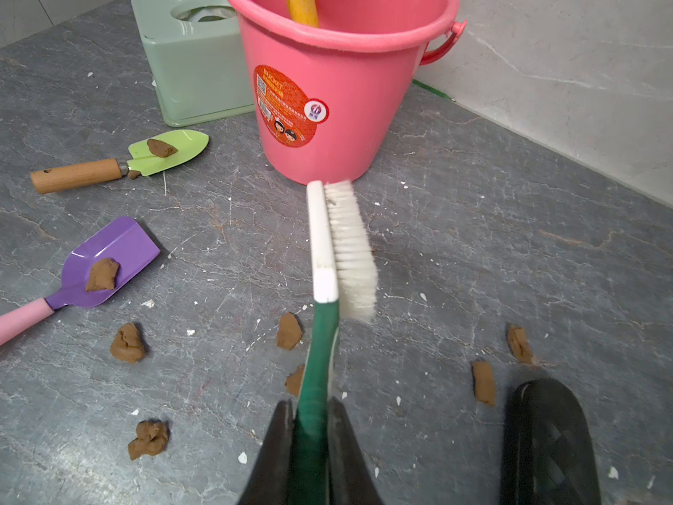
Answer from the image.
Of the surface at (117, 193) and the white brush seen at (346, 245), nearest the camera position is the white brush seen at (346, 245).
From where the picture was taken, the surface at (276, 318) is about 28.3 centimetres away.
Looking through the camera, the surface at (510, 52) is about 44.9 centimetres away.
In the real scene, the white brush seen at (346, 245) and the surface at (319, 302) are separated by 2.9 centimetres, point to point.
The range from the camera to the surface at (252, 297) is 28.9 centimetres.
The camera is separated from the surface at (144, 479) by 20.9 centimetres.
